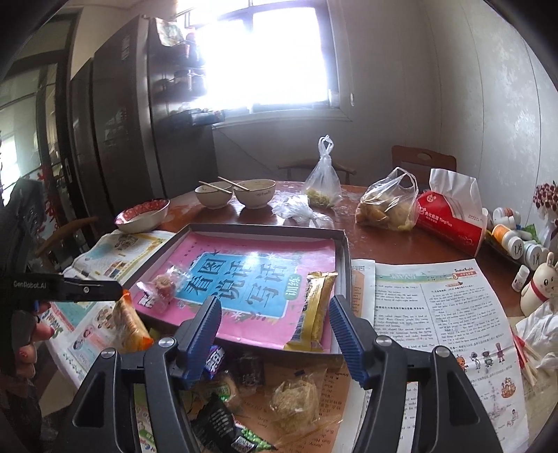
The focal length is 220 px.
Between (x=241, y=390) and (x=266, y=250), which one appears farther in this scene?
(x=266, y=250)

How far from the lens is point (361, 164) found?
47.07 inches

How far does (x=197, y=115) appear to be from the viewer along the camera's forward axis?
0.90m

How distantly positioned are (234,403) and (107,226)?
1.53m

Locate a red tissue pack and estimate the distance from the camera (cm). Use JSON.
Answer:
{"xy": [450, 216], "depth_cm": 33.5}

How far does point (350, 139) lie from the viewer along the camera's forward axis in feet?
3.76

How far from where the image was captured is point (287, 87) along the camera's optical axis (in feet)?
3.70

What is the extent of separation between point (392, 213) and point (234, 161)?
4.032 ft

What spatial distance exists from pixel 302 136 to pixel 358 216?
3.220 ft

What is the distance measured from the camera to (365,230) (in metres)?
0.42

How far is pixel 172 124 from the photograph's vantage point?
34.73 inches

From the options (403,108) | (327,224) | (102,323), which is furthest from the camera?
(403,108)

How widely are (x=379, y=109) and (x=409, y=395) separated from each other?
4.496 feet

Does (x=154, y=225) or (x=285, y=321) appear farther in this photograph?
(x=154, y=225)

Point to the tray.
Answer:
(344, 251)

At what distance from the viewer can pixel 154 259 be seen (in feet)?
1.05

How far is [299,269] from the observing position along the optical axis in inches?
12.29

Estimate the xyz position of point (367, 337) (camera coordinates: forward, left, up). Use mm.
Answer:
(79, -39, -40)

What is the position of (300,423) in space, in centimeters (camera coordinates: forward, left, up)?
(12.1, -1.8, -13.8)
